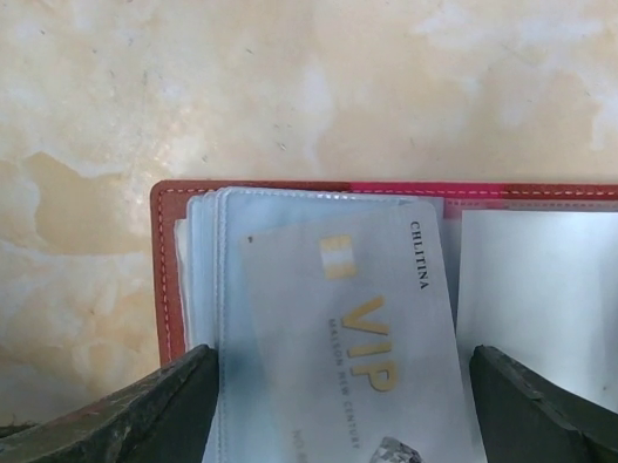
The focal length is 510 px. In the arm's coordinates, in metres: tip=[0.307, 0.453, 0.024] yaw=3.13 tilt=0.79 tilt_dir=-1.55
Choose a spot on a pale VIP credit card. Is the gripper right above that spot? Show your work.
Pale VIP credit card: at (345, 274)
Spot straight below the gripper: (347, 354)
Offset right in the picture ≈ 0.000 m
Offset up in the picture ≈ 0.024 m
Picture right, in the arm's axes = (cos(yaw), sin(yaw)) = (cos(3.13), sin(3.13)) = (-1.000, 0.012)
Picture up, in the arm's axes = (-sin(yaw), cos(yaw)) = (-0.012, -1.000)
Move = offset right × picture right + offset up × picture up = 0.000 × (-1.000, 0.012) + 0.024 × (-0.012, -1.000) = (0.000, -0.024) m
Goal = tip + move = (0.307, 0.453) + (0.000, -0.024) = (0.307, 0.429) m
Distance to move = √(0.000² + (-0.024)²) = 0.024 m
Lined up (within 0.02 m)? 0.024 ≥ 0.02, so no
